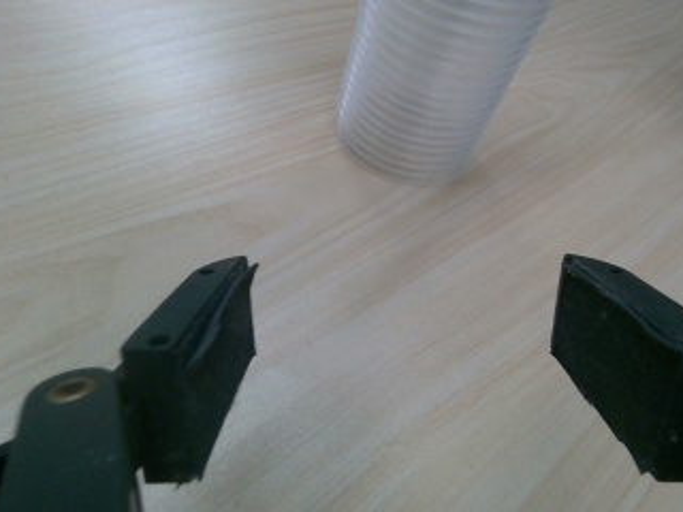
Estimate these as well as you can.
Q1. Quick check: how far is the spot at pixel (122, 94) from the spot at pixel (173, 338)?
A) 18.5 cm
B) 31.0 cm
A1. A)

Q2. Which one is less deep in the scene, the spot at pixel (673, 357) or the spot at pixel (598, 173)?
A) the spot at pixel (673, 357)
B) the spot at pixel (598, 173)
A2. A)

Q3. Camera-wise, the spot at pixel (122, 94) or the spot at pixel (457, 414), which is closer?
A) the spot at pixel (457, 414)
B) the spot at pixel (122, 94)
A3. A)

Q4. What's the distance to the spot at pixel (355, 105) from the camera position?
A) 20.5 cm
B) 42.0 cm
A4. A)

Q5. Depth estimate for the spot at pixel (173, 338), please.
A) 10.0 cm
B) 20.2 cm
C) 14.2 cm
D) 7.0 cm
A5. D)

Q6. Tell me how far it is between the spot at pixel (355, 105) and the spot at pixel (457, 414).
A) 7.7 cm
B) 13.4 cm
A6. B)

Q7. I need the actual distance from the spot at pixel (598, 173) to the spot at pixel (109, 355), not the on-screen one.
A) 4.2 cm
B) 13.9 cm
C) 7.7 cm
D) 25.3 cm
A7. D)

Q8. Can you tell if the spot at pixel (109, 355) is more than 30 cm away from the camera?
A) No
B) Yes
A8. A)

